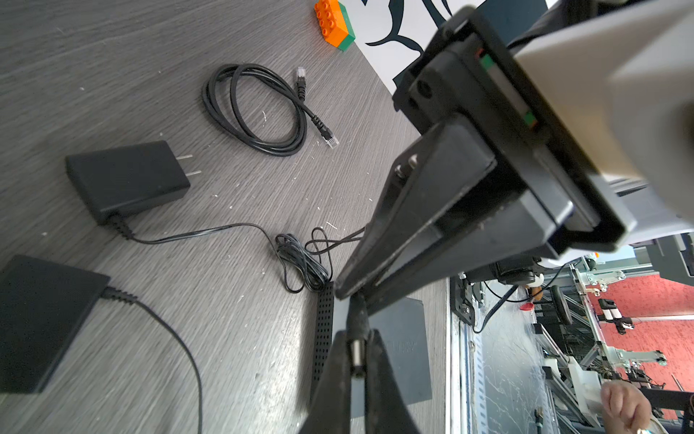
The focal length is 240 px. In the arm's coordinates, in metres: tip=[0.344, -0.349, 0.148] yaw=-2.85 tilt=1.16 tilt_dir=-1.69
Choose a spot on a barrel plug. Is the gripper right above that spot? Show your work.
Barrel plug: pixel (357, 349)
Going straight down, the gripper lands at: (229, 354)
Error right in the picture ≈ -0.011 m, after correcting for the viewing angle (in raw pixels, the point is right of the landing spot)
Error up in the picture ≈ -0.001 m
Picture right, in the arm's axes = (cos(yaw), sin(yaw)) = (cos(-2.85), sin(-2.85)) = (-0.958, -0.287)
Picture up, in the arm's axes = (-sin(yaw), cos(yaw)) = (0.287, -0.958)
Move = error right · picture right + error up · picture up = -0.011 · (-0.958, -0.287) + (-0.001) · (0.287, -0.958) = (0.010, 0.004) m
New position = tip + move = (0.344, -0.349) + (0.010, 0.004) = (0.354, -0.345) m
Length of the move = √(0.010² + 0.004²) = 0.011 m
Lined up (within 0.02 m)? 0.011 < 0.02, so yes
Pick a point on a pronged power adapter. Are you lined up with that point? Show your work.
Pronged power adapter: pixel (127, 180)
Going straight down, the gripper lands at: (229, 354)
Error right in the picture ≈ -0.092 m
Error up in the picture ≈ 0.084 m
Picture right, in the arm's axes = (cos(yaw), sin(yaw)) = (cos(-2.85), sin(-2.85)) = (-0.958, -0.287)
Picture up, in the arm's axes = (-sin(yaw), cos(yaw)) = (0.287, -0.958)
Move = error right · picture right + error up · picture up = -0.092 · (-0.958, -0.287) + 0.084 · (0.287, -0.958) = (0.112, -0.054) m
New position = tip + move = (0.344, -0.349) + (0.112, -0.054) = (0.456, -0.403) m
Length of the move = √(0.112² + (-0.054)²) = 0.124 m
Lined up (within 0.02 m)? 0.124 ≥ 0.02, so no
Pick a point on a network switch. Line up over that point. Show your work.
Network switch: pixel (401, 338)
Going straight down, the gripper lands at: (229, 354)
Error right in the picture ≈ 0.180 m
Error up in the picture ≈ 0.016 m
Picture right, in the arm's axes = (cos(yaw), sin(yaw)) = (cos(-2.85), sin(-2.85)) = (-0.958, -0.287)
Picture up, in the arm's axes = (-sin(yaw), cos(yaw)) = (0.287, -0.958)
Move = error right · picture right + error up · picture up = 0.180 · (-0.958, -0.287) + 0.016 · (0.287, -0.958) = (-0.168, -0.067) m
New position = tip + move = (0.344, -0.349) + (-0.168, -0.067) = (0.176, -0.416) m
Length of the move = √((-0.168)² + (-0.067)²) = 0.181 m
Lined up to begin with (within 0.02 m)? 0.181 ≥ 0.02, so no
